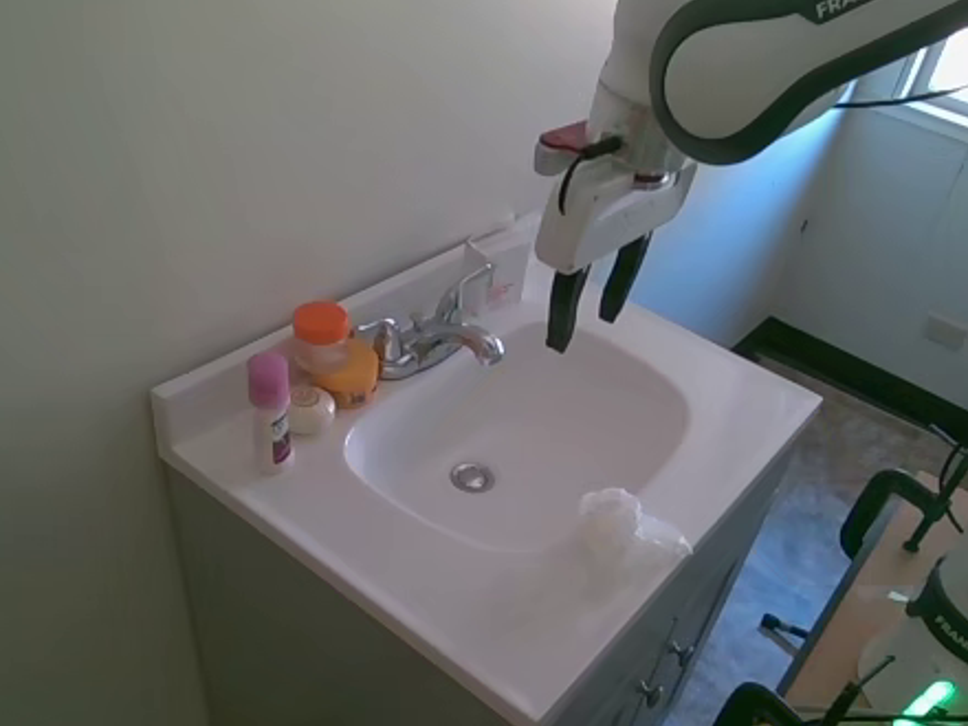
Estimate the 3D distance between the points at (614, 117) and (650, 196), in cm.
9.4
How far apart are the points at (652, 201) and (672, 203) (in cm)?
4.6
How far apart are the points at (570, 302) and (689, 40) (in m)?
0.25
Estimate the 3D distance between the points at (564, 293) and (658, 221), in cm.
11.9
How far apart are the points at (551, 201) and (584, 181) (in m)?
0.03
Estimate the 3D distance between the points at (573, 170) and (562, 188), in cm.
1.5
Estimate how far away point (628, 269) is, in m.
0.81
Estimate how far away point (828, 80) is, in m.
0.51
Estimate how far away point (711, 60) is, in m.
0.53
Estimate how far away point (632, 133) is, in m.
0.66
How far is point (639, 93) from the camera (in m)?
0.65
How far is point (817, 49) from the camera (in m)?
0.51
